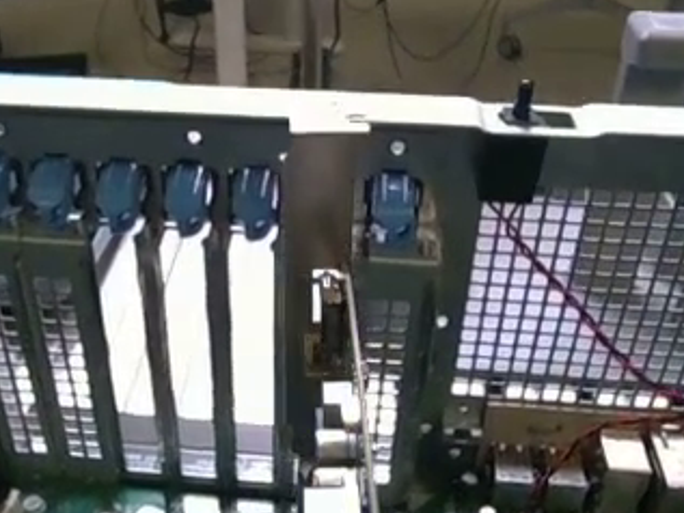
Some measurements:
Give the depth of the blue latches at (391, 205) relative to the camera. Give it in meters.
0.244 m

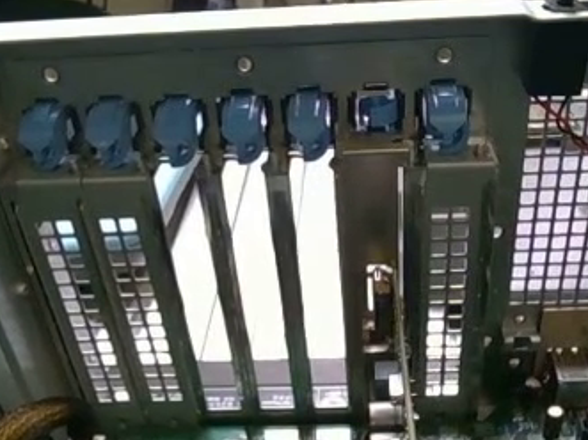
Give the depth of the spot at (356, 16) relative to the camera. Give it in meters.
0.188 m

